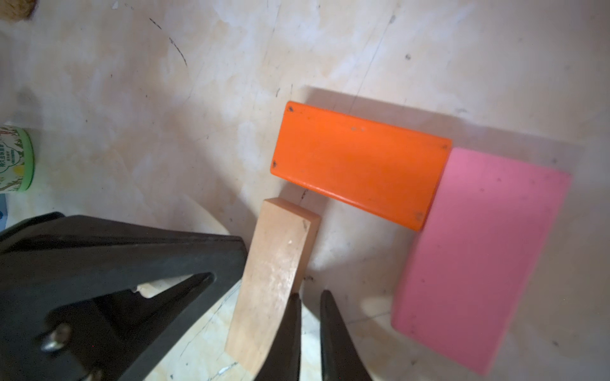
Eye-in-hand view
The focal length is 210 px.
<question>Checking: how far is the pink block seen at x=498, y=200 from my camera right now, in cm?</question>
<answer>6.0</answer>
<question>what is distance of the orange block seen at x=373, y=164 to the camera
In cm, please.</question>
<answer>7.3</answer>
<question>how long the orange block seen at x=373, y=164 in real life
In cm, please.</question>
<answer>5.8</answer>
